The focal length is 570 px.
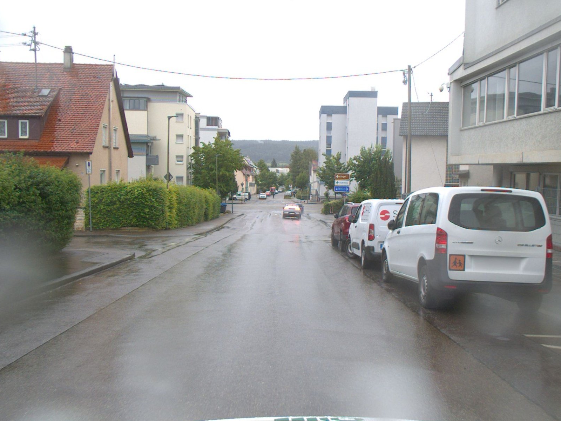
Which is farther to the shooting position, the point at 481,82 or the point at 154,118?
the point at 154,118

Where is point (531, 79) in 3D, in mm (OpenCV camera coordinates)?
(10195, -5056, 22803)

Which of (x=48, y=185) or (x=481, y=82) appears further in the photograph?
(x=481, y=82)

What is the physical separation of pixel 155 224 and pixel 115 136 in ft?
30.9

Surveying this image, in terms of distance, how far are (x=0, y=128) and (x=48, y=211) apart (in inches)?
783

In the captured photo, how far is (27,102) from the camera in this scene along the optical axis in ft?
106

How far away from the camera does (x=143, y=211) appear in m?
29.2

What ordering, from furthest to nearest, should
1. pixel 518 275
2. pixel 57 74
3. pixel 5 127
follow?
pixel 57 74, pixel 5 127, pixel 518 275

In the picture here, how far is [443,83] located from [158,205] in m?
15.4

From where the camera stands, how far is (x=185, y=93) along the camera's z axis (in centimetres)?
7902

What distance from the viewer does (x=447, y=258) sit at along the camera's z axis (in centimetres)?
851

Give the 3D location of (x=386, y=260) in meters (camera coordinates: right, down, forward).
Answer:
(2.37, 1.07, 12.61)

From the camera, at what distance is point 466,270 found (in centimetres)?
845

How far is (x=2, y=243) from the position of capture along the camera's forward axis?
12.7 meters

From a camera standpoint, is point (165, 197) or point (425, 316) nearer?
point (425, 316)

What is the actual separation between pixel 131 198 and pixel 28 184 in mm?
15753

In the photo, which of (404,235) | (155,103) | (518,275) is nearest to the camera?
(518,275)

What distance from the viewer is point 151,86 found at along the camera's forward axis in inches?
3016

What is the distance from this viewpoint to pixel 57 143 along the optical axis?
31177 millimetres

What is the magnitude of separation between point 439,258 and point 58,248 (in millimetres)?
10946

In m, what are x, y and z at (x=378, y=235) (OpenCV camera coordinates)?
(2.49, 0.60, 14.35)

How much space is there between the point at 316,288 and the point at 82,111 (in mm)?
25810

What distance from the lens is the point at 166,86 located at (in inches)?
3013
